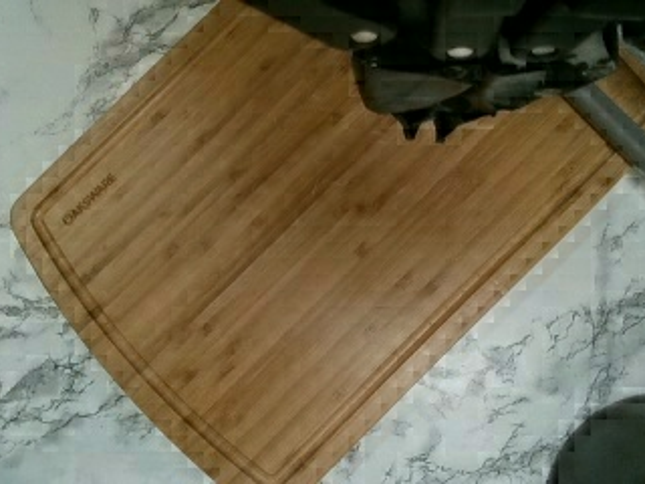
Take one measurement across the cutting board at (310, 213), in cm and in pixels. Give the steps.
Actual span: about 29.8 cm
Endpoints: (160, 63), (446, 349)
Span in the image = sqrt((446 - 160)^2 + (349 - 63)^2) = 404 px
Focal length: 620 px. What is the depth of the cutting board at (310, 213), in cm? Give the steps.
Depth = focal length * actual span / span in the image = 620 * 29.8 / 404 = 45.7 cm
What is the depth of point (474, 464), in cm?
41.4
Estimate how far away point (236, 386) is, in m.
0.42
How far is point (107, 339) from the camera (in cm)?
44.1
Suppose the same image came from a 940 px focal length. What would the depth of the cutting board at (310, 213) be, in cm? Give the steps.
Depth = focal length * actual span / span in the image = 940 * 29.8 / 404 = 69.3 cm
